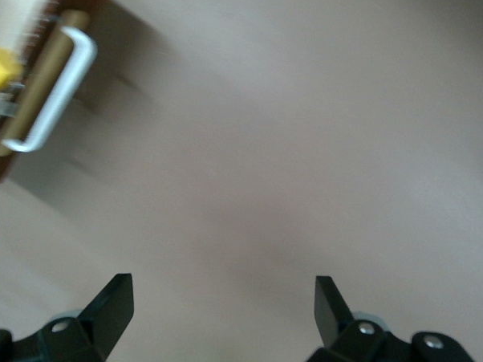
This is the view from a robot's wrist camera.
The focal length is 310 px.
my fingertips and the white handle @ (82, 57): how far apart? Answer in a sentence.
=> The separation between the fingertips and the white handle measures 32.2 cm.
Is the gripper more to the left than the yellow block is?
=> No.
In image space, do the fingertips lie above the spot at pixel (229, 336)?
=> Yes.
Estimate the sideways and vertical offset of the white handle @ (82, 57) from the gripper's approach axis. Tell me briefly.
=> You'd move 17.7 cm to the left and 16.6 cm up.
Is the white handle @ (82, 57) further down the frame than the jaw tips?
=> No.
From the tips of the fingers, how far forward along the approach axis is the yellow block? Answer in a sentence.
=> The forward offset of the yellow block from the gripper's fingertips along the gripper's axis is 20.8 cm.
